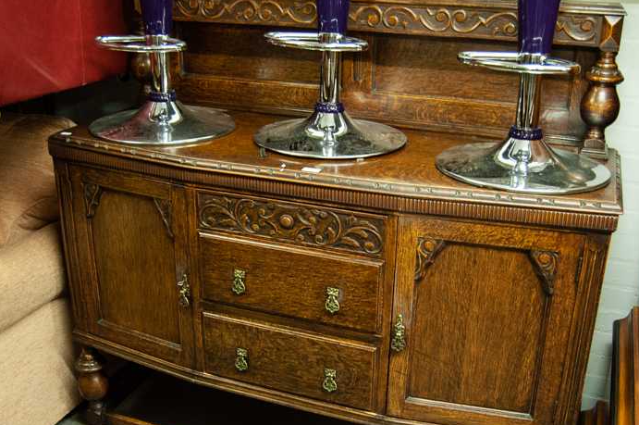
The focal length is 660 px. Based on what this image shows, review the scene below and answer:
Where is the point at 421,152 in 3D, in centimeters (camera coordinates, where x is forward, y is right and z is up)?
(147, 23, 13)

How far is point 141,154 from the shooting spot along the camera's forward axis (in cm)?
146

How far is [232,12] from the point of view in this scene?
5.61 feet

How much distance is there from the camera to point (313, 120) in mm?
1502

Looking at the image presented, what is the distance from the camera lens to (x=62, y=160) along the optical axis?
160 centimetres

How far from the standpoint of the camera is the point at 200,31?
5.93ft

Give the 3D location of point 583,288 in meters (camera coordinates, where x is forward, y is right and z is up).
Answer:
(1.22, 0.49, -0.14)

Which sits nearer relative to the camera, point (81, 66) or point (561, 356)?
point (561, 356)

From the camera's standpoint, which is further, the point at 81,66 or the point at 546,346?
the point at 81,66

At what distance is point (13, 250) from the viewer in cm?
172

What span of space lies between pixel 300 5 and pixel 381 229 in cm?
66

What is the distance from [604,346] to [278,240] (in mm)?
1056

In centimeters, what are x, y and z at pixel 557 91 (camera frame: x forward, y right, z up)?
(151, 54, 28)

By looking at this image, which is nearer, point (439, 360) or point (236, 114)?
point (439, 360)

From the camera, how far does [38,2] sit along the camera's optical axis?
61.9 inches

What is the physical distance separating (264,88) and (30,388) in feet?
3.35

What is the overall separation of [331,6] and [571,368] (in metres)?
0.89

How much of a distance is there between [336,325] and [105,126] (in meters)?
0.73

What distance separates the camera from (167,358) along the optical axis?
5.35 ft

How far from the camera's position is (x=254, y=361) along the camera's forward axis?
4.99 ft

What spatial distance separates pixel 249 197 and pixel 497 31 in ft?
2.20
